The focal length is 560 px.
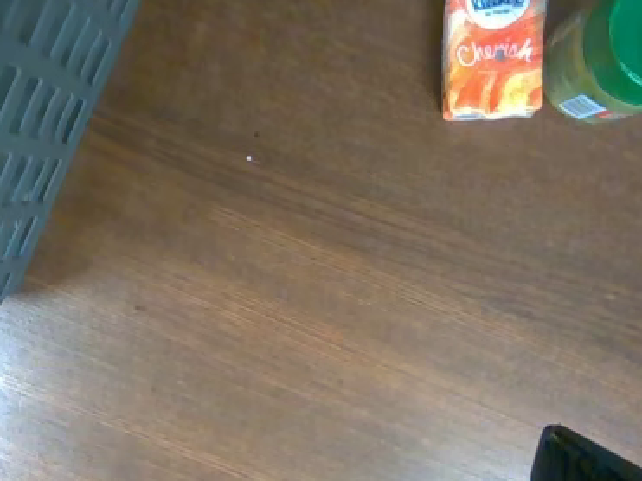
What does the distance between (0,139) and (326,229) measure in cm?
19.6

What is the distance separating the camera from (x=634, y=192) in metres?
0.366

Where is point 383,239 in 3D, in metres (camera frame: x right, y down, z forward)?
(0.038, 0.000, 0.364)

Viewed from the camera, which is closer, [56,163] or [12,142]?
[12,142]

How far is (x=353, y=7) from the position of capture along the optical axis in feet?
1.173

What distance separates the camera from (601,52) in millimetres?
290

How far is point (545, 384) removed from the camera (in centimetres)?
37.1

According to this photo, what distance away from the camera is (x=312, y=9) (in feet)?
1.172

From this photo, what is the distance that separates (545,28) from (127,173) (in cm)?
27.5

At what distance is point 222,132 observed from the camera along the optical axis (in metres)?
0.359

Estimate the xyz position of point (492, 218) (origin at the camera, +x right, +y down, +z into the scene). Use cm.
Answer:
(10.6, -1.3, 36.5)

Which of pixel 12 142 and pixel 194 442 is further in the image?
pixel 194 442

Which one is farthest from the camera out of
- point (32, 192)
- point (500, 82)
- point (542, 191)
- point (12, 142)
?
point (542, 191)

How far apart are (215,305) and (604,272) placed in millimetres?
246

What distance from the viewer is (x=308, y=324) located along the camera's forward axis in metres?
0.366

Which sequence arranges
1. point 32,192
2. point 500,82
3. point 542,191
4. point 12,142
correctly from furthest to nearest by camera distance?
point 542,191
point 500,82
point 32,192
point 12,142

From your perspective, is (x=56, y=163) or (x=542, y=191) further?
(x=542, y=191)

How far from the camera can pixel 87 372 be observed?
0.365 m

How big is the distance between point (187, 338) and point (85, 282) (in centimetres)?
7.8

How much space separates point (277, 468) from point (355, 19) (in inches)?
11.58

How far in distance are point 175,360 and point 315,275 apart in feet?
0.360

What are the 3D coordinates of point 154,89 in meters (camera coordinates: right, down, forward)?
(-0.108, -0.098, 0.357)

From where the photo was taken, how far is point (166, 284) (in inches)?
14.30
